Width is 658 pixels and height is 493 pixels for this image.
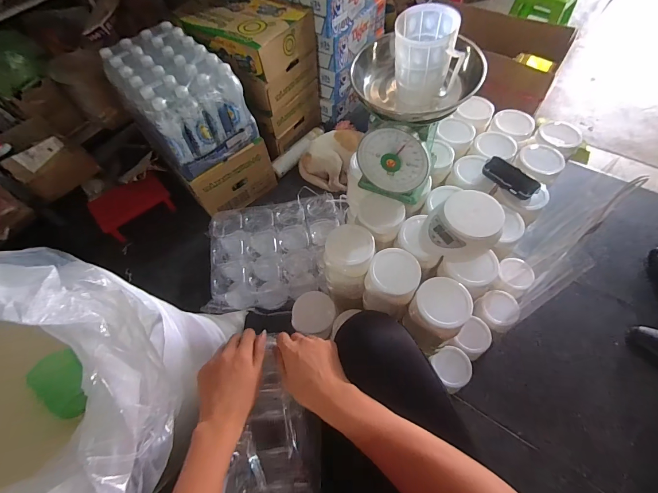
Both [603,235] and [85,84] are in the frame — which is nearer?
[603,235]

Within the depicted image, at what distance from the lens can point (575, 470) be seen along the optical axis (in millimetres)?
759

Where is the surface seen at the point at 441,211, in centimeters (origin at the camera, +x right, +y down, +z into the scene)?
(21.2, -6.5, 60.9)

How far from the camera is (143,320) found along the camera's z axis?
0.429 meters

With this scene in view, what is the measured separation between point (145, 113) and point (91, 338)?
2.412ft

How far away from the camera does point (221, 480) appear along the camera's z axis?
14.85 inches

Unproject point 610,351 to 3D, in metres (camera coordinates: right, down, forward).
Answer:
(0.760, 0.283, 0.873)

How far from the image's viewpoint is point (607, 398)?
83.6 centimetres

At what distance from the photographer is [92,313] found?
33.8 cm

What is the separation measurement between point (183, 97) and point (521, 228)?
2.810ft

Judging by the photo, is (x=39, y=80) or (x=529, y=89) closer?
(x=39, y=80)

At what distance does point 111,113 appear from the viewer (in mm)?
1243

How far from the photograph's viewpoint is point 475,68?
19.19 inches

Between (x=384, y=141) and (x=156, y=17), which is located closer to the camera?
(x=384, y=141)

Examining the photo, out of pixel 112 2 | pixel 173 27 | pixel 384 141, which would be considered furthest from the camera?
pixel 112 2

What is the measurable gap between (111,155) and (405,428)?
1414mm

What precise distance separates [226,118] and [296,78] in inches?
12.92

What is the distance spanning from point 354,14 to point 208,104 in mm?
643

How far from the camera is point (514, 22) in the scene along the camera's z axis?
5.245ft

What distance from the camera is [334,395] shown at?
0.422m

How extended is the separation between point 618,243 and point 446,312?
87.3 cm

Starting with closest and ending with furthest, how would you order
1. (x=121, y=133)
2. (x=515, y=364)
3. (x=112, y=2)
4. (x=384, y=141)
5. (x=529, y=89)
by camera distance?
(x=384, y=141)
(x=515, y=364)
(x=112, y=2)
(x=121, y=133)
(x=529, y=89)

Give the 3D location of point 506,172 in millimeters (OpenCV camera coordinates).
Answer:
(361, -151, 655)
